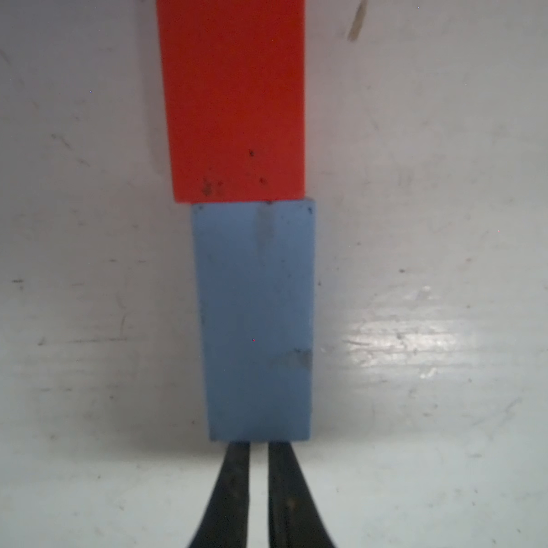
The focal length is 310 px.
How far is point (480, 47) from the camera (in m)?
0.07
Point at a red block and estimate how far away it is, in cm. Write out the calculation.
Location: (232, 44)
Edge pixels: (165, 101), (303, 100)
Apparent span = √((303 − 165)² + (101 − 100)²) = 138 px
True span ≈ 2.9 cm
Depth = focal length × true span / apparent span = 310 × 2.9 / 138 = 6.5 cm
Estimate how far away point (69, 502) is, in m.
0.11
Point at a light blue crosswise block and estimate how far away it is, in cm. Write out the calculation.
Location: (254, 238)
Edge pixels: (253, 202), (262, 441)
Apparent span = √((262 − 253)² + (441 − 202)²) = 239 px
True span ≈ 6.0 cm
Depth = focal length × true span / apparent span = 310 × 6.0 / 239 = 7.8 cm
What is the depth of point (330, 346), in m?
0.09
